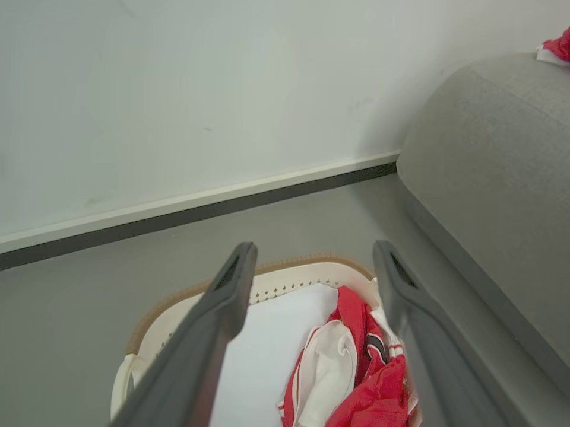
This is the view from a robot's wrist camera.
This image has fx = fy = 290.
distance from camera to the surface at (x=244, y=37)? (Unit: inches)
16.6 in
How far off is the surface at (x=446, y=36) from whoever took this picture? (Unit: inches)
21.2 in
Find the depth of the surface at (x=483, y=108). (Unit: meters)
0.399 m
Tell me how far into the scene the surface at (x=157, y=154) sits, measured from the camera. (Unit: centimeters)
49.5 cm
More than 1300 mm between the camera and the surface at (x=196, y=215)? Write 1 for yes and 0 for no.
0
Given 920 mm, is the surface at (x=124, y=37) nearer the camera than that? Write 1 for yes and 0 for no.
1
